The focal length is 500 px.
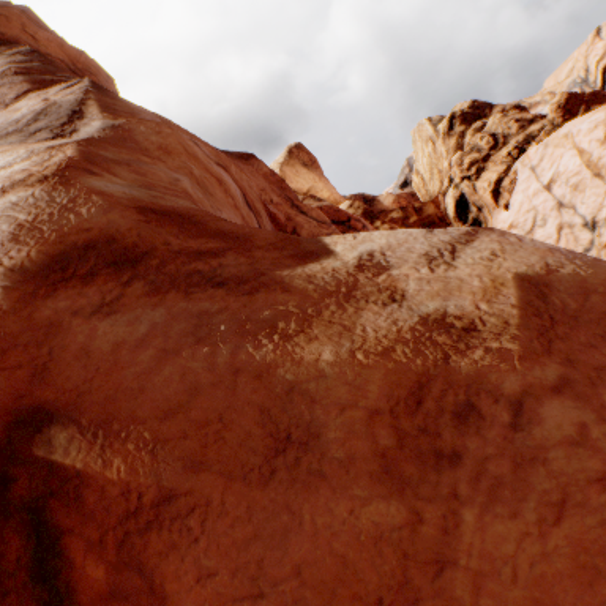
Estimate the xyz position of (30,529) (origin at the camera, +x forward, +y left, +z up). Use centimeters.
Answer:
(258, 153, -127)

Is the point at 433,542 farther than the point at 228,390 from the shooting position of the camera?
No

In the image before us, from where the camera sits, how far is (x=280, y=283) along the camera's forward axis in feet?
11.1

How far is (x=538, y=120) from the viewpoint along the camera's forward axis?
5097cm

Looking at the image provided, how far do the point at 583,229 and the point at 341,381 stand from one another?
4121 centimetres

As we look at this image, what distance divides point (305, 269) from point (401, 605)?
82.7 inches

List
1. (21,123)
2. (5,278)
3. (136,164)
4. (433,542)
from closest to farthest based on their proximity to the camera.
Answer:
(433,542), (5,278), (136,164), (21,123)

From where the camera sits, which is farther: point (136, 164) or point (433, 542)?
point (136, 164)

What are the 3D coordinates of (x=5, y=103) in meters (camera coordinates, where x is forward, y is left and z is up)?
(8.84, 5.51, 3.69)

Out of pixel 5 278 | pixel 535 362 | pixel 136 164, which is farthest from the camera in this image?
pixel 136 164

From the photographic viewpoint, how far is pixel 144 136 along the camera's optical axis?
638 cm

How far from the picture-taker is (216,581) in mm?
2453

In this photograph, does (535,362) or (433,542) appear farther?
(535,362)

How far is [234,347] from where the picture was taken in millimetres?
2929

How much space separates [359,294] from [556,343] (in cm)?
114

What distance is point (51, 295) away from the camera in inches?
125

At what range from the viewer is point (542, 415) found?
2747 millimetres

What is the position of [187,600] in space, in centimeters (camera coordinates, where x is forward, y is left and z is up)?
(245, 60, -153)

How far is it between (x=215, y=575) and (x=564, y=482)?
1.76 meters

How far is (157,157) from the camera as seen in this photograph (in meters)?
6.06

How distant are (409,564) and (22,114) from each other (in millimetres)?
8207

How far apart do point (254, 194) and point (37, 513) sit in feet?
20.1

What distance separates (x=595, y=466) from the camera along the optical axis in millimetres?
2635
